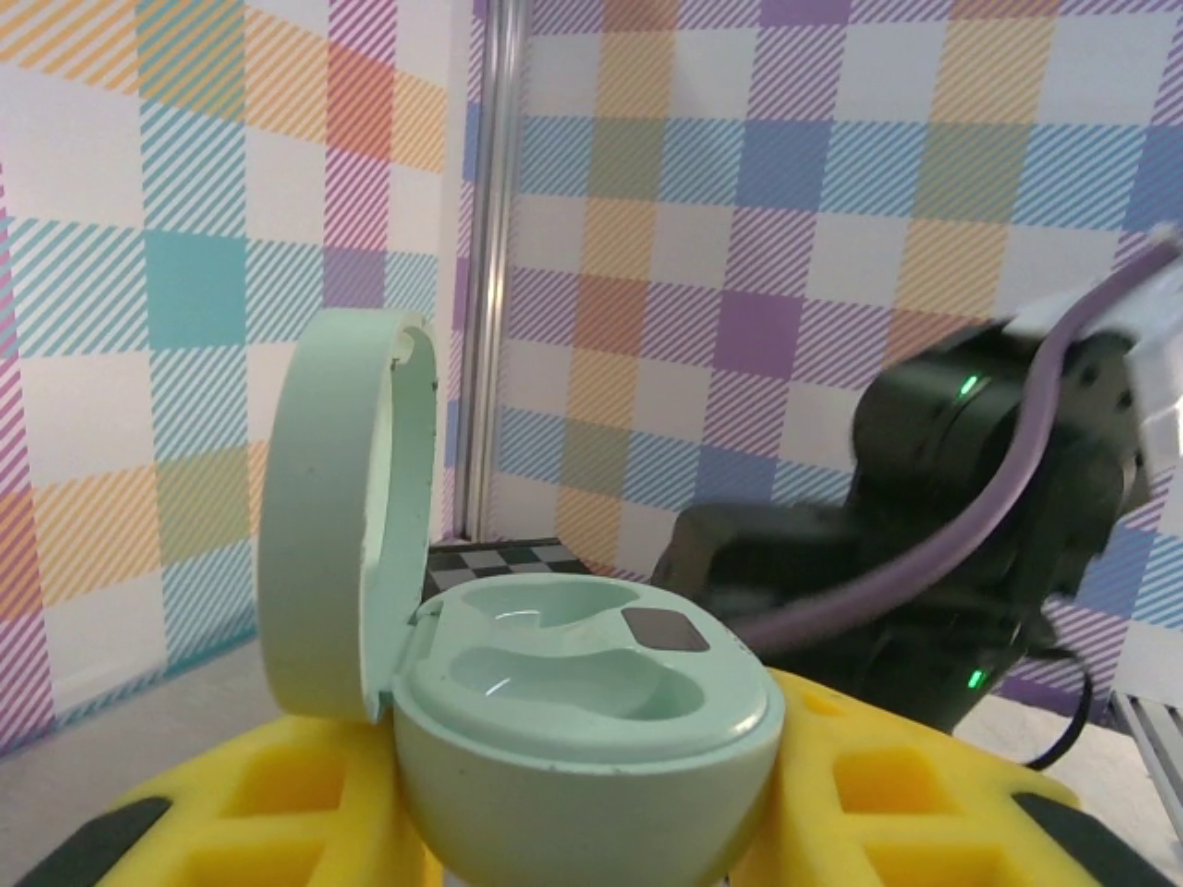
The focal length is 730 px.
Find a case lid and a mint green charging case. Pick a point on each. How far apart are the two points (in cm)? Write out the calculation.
Case lid: at (342, 536), depth: about 5.8 cm
Mint green charging case: at (577, 721), depth: about 5.9 cm
Difference across the image: about 2.4 cm
Depth difference = 5.9 - 5.8 = 0.1 cm
Straight-line distance = sqrt(difference across the image^2 + depth difference^2) = sqrt(2.4^2 + 0.1^2) = 2.4 cm
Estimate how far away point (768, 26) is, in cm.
73.5
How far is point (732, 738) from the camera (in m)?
0.061
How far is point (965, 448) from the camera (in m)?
0.222
